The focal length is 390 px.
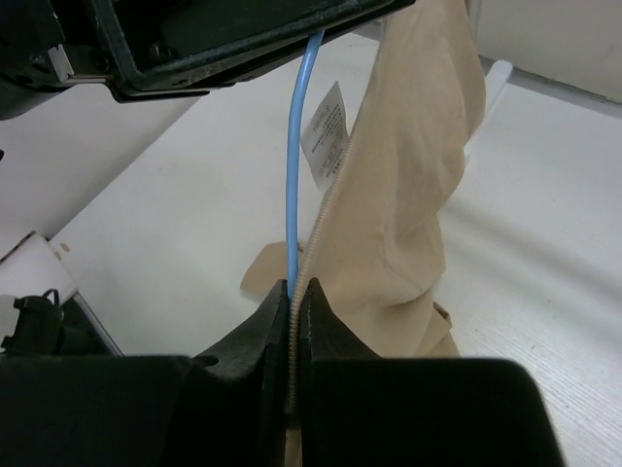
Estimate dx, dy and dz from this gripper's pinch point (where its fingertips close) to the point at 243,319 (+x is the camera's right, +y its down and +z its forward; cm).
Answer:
(-9.2, 9.8, 39.0)

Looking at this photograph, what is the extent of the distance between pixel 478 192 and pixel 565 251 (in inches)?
5.12

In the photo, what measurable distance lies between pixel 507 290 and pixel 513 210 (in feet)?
0.37

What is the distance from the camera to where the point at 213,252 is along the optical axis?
0.61 metres

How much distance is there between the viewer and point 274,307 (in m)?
0.11

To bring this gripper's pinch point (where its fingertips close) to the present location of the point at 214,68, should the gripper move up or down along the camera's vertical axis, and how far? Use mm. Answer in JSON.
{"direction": "up", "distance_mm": 71}

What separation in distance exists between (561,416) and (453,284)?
0.573 ft

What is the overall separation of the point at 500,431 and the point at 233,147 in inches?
28.07

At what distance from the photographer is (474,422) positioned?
0.03m

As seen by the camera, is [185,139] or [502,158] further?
[185,139]

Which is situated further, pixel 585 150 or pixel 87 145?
pixel 87 145

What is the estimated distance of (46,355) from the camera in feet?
1.55

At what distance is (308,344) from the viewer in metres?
0.08

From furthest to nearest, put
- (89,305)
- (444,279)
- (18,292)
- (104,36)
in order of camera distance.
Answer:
(18,292), (89,305), (444,279), (104,36)

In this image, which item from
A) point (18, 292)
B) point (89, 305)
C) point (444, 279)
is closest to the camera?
point (444, 279)

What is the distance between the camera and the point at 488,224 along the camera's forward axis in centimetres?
50.7

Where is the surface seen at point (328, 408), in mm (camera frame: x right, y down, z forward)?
(1, 14, 31)

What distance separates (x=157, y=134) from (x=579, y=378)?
2.611 feet

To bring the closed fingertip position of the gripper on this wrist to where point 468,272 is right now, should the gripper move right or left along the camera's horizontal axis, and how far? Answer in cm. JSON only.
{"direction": "right", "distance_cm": 20.3}

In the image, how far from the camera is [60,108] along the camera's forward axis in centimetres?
63.9

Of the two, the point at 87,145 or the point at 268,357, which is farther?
the point at 87,145

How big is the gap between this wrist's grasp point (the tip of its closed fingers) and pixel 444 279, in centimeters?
38.3

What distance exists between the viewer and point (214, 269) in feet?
1.94

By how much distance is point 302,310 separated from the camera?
0.11 m

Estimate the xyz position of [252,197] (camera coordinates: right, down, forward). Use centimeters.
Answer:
(-10.0, -6.5, 63.6)

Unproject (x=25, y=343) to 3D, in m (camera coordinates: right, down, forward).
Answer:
(-0.342, 0.128, 0.451)

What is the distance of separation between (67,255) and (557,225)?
787 mm
